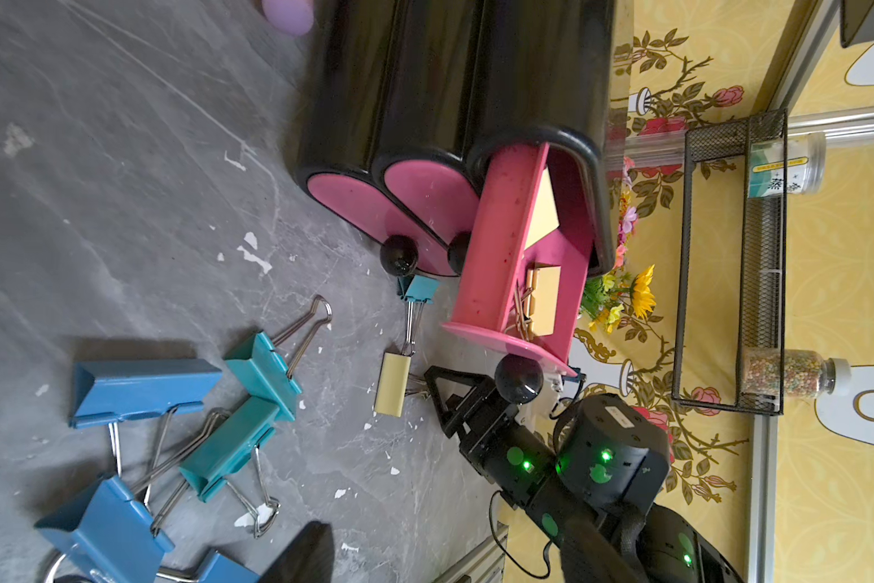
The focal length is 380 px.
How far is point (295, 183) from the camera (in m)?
0.245
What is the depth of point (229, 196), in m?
0.207
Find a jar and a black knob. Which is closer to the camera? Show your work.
Jar: pixel (817, 375), depth ≈ 50.2 cm
Black knob: pixel (520, 375), depth ≈ 24.1 cm
Compare the depths: 24.1 < 50.2
Answer: black knob
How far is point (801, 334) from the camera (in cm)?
61.6
